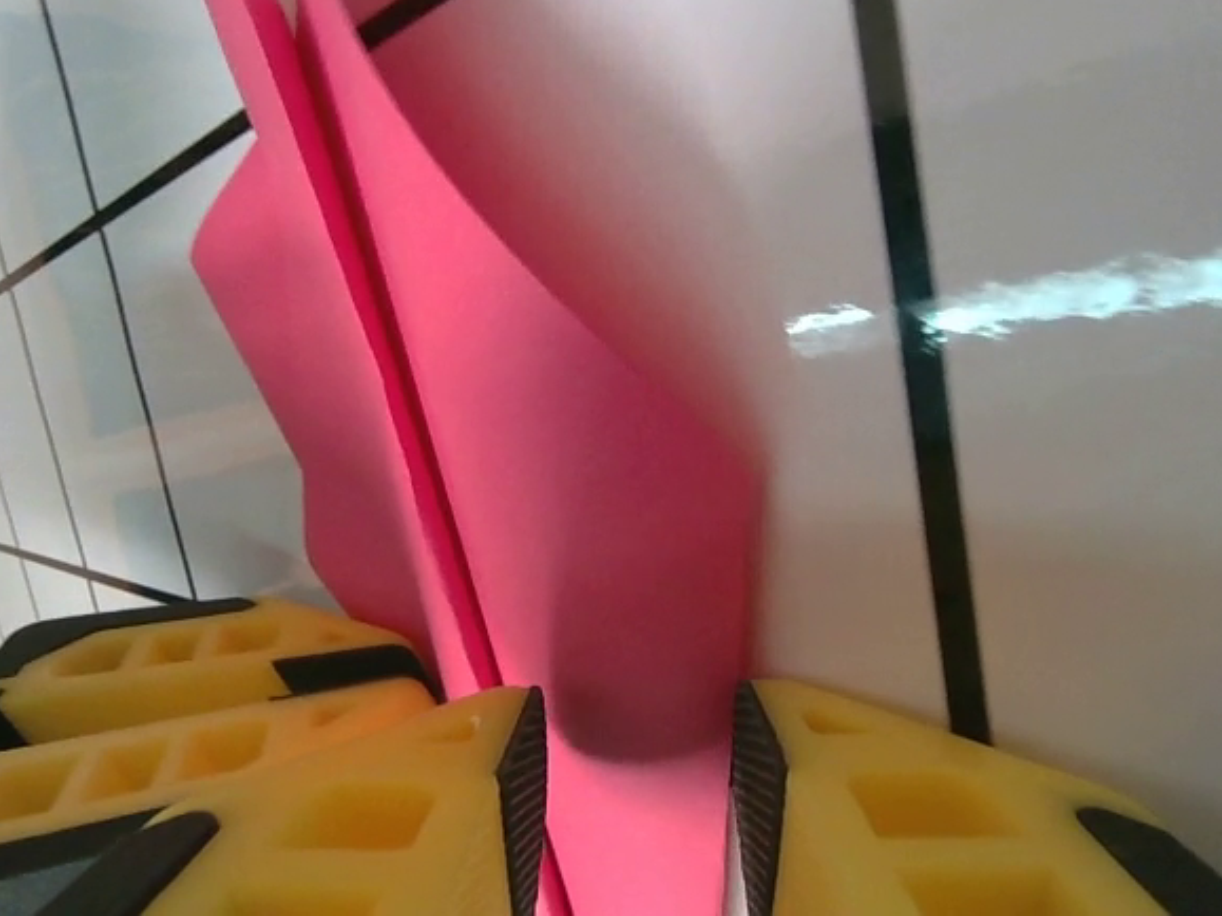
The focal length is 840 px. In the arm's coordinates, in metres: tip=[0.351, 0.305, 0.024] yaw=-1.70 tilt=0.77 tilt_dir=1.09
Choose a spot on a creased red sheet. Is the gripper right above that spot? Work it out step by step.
Creased red sheet: at (465, 425)
Going straight down, the gripper lands at: (684, 697)
Gap right in the picture ≈ -0.031 m
Gap up in the picture ≈ 0.030 m
Picture right, in the arm's axes = (cos(yaw), sin(yaw)) = (cos(-1.70), sin(-1.70)) = (-0.129, -0.992)
Picture up, in the arm's axes = (-sin(yaw), cos(yaw)) = (0.992, -0.129)
Move = gap right * picture right + gap up * picture up = -0.031 * (-0.129, -0.992) + 0.030 * (0.992, -0.129) = (0.034, 0.027) m
New position = tip + move = (0.351, 0.305) + (0.034, 0.027) = (0.385, 0.332) m
Distance to move = sqrt(0.034^2 + 0.027^2) = 0.043 m
Lined up (within 0.02 m)? 0.043 >= 0.02, so no
